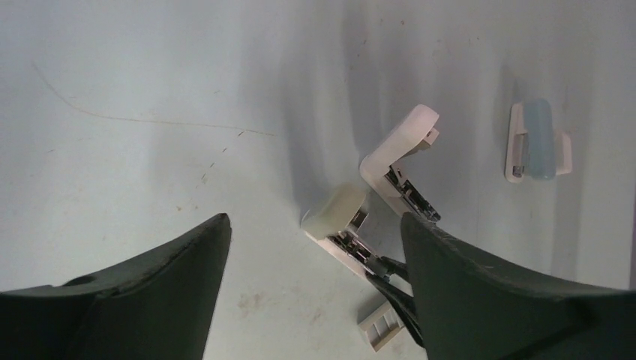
Operator: Find the depth of the thin hairline scratch at column 151, row 123. Answer in cm. Digits only.
Robot: 23.6
Operator: How far does the surface at column 613, row 16 lie from the point of view of this shot? Answer in cm. Digits only.
Robot: 54.8
Operator: How much is the distance from the thin hairline scratch at column 151, row 123 to the surface at column 480, row 55? Answer in cm. Digits only.
Robot: 37.9
Operator: What depth would a depth sensor at the camera report for the surface at column 347, row 40? Answer in cm. Digits only.
Robot: 31.1
Operator: For this image, determine the depth of the surface at column 480, row 55. Answer in cm. Digits only.
Robot: 39.7
Operator: Depth of the surface at column 46, row 159 from the viewer? Answer in cm. Digits only.
Robot: 20.9
